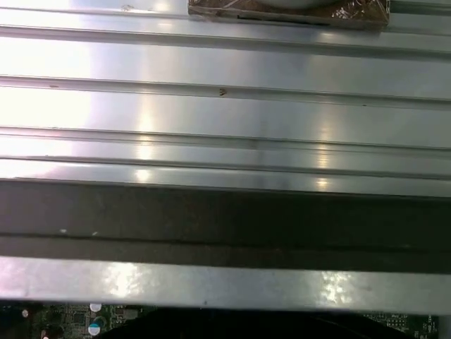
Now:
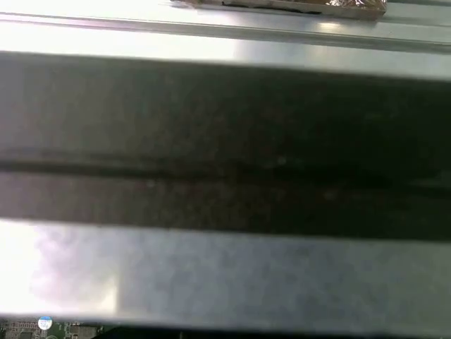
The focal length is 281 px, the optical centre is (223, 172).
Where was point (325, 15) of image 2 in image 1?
[333, 26]
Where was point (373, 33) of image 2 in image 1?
[377, 43]
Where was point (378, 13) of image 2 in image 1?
[381, 24]
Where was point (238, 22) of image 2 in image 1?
[252, 35]
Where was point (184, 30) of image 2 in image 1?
[202, 43]
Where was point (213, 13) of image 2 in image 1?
[228, 26]
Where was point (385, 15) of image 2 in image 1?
[389, 26]
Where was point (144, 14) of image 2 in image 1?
[164, 28]
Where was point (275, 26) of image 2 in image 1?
[286, 38]
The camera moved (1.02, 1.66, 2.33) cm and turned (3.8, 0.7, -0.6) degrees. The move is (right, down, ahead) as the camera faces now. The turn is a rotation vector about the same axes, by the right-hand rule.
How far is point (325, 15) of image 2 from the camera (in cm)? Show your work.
Same point in image 1: (333, 26)
Lens distortion: small
Without the rotation = (333, 26) rotated by (-3.8, -0.7, 0.6) degrees = (327, 51)
Parallax in y = 51 - 15 = 36 px
Pixels from centre = 51 - 172 = -121 px
Depth = (focal length * move down - pixels from centre * move ahead) / parallax = (281 * 1.66 - (-121) * 2.33) / 36 = (466.46 - (-281.93)) / 36 = 748.39 / 36 = 20.8 cm
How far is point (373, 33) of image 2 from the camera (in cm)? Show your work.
Same point in image 1: (377, 43)
Lens distortion: small
Without the rotation = (377, 43) rotated by (-3.8, -0.7, 0.6) degrees = (370, 67)
Parallax in y = 67 - 33 = 34 px
Pixels from centre = 67 - 172 = -105 px
Depth = (focal length * move down - pixels from centre * move ahead) / parallax = (281 * 1.66 - (-105) * 2.33) / 34 = (466.46 - (-244.65)) / 34 = 711.11 / 34 = 20.9 cm
